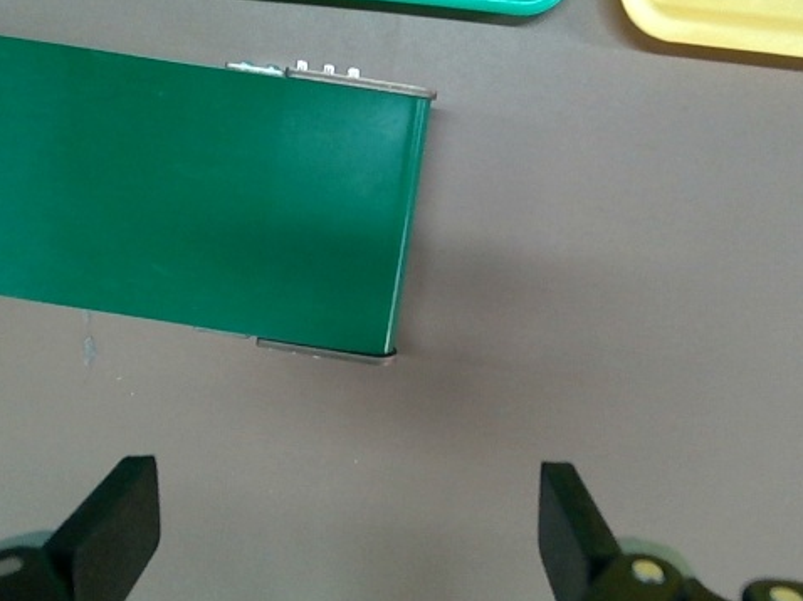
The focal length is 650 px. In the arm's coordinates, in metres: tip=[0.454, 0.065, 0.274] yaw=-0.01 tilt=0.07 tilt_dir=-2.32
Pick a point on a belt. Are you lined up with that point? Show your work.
Belt: pixel (125, 207)
Going straight down, the gripper lands at: (392, 283)
Error right in the image ≈ -0.149 m
Error up in the image ≈ 0.046 m
Image right, in the arm's axes = (cos(yaw), sin(yaw)) = (cos(-0.01), sin(-0.01)) = (1.000, -0.010)
Image up, in the arm's axes = (-sin(yaw), cos(yaw)) = (0.010, 1.000)
Move = error right * image right + error up * image up = -0.149 * (1.000, -0.010) + 0.046 * (0.010, 1.000) = (-0.149, 0.047) m
Goal = tip + move = (0.454, 0.065) + (-0.149, 0.047) = (0.305, 0.112) m
Length of the move = sqrt((-0.149)^2 + 0.047^2) = 0.156 m
Lined up (within 0.02 m)? 0.156 >= 0.02, so no
